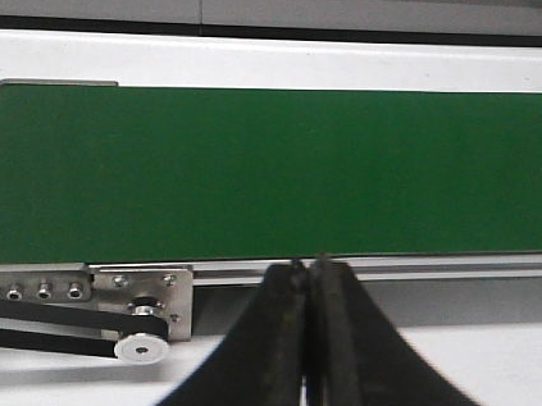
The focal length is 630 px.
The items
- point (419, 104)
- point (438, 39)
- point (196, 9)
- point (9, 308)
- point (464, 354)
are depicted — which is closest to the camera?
point (9, 308)

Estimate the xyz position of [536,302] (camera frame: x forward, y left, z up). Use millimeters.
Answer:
(416, -177, -66)

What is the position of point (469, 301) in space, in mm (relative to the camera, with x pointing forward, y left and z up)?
(414, -131, -65)

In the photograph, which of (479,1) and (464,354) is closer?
(464,354)

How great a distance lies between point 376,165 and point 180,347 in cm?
16.1

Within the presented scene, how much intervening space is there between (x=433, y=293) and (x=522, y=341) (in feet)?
0.198

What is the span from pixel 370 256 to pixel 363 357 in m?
0.266

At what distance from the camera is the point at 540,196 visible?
38.2 cm

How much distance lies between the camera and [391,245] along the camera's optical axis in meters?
0.350

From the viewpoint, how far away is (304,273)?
116 mm

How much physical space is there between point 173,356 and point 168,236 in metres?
0.077

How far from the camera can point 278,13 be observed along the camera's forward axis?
1.972 feet

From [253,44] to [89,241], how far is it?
32.4cm

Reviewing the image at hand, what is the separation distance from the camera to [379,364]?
0.266 ft

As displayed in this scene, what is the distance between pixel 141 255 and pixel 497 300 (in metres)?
0.235

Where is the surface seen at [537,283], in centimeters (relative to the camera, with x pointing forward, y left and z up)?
(42.8, -18.3, -5.5)

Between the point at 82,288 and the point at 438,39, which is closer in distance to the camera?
the point at 82,288

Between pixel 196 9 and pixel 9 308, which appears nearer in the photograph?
pixel 9 308

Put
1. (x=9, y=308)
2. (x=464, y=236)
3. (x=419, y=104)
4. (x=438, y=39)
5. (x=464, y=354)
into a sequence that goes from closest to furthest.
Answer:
(x=9, y=308), (x=464, y=236), (x=464, y=354), (x=419, y=104), (x=438, y=39)

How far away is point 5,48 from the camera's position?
1.853 feet

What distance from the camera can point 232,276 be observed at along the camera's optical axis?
34.3 cm

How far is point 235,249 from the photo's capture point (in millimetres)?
341

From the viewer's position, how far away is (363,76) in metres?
0.578
